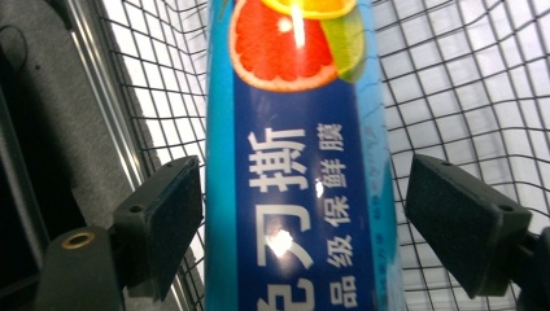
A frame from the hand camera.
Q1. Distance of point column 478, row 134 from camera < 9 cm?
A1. no

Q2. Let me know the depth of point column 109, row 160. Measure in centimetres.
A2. 108.2 cm

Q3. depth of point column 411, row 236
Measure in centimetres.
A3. 16.1 cm

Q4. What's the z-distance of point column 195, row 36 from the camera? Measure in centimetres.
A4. 18.6 cm

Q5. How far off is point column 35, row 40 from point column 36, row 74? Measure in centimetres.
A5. 13.1 cm

